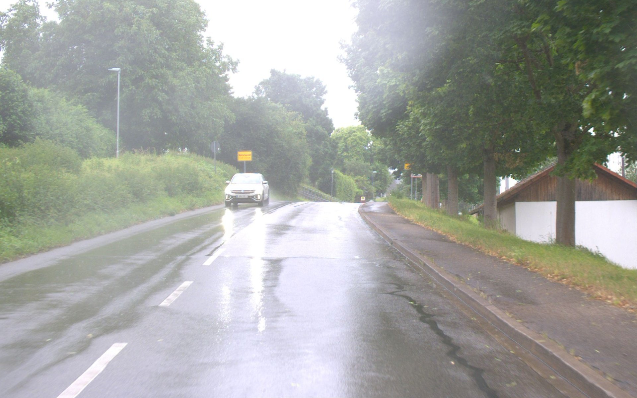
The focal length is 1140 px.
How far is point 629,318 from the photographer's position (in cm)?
1161

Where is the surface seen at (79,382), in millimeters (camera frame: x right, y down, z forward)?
(-1707, 1340, 8183)

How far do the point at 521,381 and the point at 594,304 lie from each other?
4.53 metres

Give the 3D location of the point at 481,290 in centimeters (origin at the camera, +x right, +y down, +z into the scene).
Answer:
(212, 121, 1454)

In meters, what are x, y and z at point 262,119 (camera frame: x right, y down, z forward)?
(-3.75, -5.16, 78.49)

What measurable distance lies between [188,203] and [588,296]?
3223 cm

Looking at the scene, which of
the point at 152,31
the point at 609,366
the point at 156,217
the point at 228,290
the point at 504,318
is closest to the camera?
the point at 609,366

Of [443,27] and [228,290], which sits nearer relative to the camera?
[228,290]

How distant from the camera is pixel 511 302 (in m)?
13.3

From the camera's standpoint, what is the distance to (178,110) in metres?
71.3

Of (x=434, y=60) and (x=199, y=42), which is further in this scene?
(x=199, y=42)

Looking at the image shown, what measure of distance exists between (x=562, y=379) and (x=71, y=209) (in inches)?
847

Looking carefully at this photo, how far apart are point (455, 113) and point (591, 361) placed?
1921 cm

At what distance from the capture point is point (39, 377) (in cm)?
858

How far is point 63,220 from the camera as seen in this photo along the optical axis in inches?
1021

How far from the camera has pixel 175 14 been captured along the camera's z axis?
7490 centimetres

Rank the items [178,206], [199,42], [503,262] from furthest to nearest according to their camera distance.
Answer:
1. [199,42]
2. [178,206]
3. [503,262]

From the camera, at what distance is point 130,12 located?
229 feet

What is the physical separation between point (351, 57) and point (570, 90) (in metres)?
33.1

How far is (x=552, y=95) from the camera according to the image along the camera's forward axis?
23245 mm

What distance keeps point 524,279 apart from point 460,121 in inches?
466

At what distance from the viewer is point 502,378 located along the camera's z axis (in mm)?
8879

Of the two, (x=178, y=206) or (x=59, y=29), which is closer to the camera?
(x=178, y=206)
